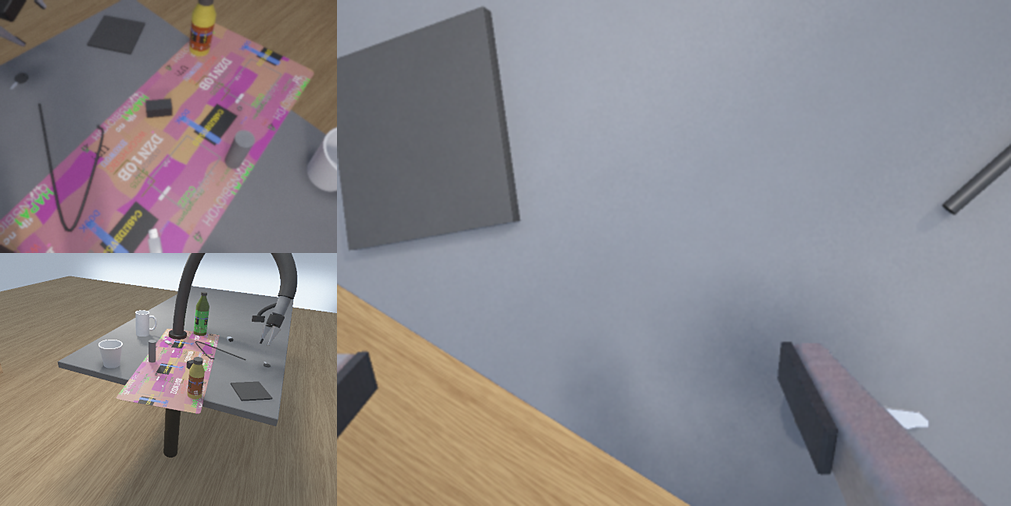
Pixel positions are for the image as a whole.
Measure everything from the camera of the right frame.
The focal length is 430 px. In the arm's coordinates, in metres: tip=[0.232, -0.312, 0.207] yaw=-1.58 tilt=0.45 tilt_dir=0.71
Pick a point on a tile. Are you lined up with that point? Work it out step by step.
Tile: pixel (423, 134)
Going straight down, the gripper lands at: (697, 272)
Error right in the picture ≈ -0.142 m
Error up in the picture ≈ 0.071 m
Picture right, in the arm's axes = (cos(yaw), sin(yaw)) = (cos(-1.58), sin(-1.58)) = (-0.009, -1.000)
Picture up, in the arm's axes = (-sin(yaw), cos(yaw)) = (1.000, -0.009)
Move = error right × picture right + error up × picture up = -0.142 × (-0.009, -1.000) + 0.071 × (1.000, -0.009) = (0.072, 0.141) m
New position = tip + move = (0.232, -0.312) + (0.072, 0.141) = (0.304, -0.171) m
Distance to move = √(0.072² + 0.141²) = 0.158 m
Lined up (within 0.02 m)? 0.158 ≥ 0.02, so no
